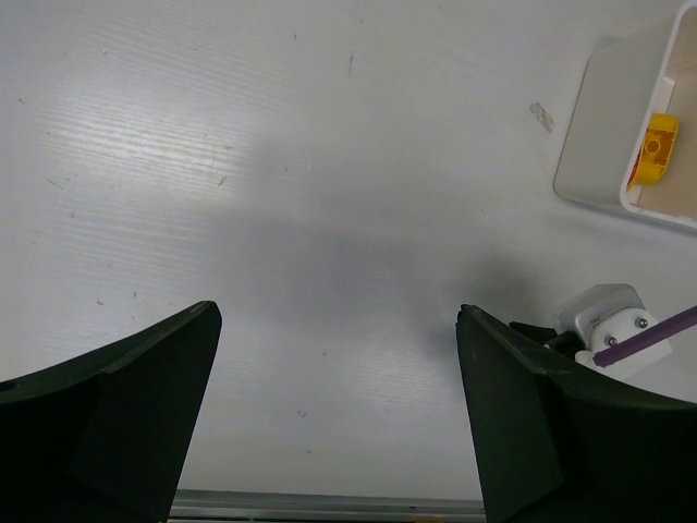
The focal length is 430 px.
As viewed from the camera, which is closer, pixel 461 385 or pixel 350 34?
pixel 350 34

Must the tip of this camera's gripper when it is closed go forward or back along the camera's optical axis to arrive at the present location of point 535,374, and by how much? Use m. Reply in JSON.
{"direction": "back", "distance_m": 0.066}

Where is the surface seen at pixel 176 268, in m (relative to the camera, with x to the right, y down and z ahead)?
(-0.134, 0.002, 0.332)

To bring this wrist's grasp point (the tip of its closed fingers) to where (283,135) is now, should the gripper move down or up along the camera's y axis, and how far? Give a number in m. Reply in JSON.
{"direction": "up", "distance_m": 0.116}

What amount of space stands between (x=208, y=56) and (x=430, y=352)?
0.304 m

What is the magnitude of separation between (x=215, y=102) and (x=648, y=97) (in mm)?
304

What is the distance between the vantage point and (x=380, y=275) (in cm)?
36.9

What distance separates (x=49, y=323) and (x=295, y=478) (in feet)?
0.809

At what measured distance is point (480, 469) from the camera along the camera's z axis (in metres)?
0.116

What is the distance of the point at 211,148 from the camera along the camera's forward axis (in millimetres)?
319

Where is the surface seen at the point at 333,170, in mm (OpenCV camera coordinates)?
(-12, -76, 341)

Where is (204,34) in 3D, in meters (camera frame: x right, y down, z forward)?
(-0.103, -0.165, 0.302)

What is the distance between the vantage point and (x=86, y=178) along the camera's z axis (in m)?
0.305

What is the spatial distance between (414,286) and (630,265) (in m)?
0.228

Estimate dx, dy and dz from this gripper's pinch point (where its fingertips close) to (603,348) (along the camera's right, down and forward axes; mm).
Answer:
(140, 27, 74)

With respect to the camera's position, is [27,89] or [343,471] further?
[343,471]

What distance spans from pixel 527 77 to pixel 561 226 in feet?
0.446

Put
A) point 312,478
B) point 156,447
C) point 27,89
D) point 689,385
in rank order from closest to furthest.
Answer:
point 156,447 → point 27,89 → point 312,478 → point 689,385

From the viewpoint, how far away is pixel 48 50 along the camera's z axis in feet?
0.934

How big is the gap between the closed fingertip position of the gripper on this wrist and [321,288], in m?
0.211

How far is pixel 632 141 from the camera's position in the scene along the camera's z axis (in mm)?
296

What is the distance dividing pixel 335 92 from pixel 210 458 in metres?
0.325

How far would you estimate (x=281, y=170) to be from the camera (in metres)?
0.333

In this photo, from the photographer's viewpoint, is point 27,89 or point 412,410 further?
point 412,410

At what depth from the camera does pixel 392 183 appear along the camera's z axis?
0.354 metres

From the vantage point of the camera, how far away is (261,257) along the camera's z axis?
1.129 feet

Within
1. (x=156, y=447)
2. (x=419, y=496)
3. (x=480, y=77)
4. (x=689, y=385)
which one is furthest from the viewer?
(x=689, y=385)
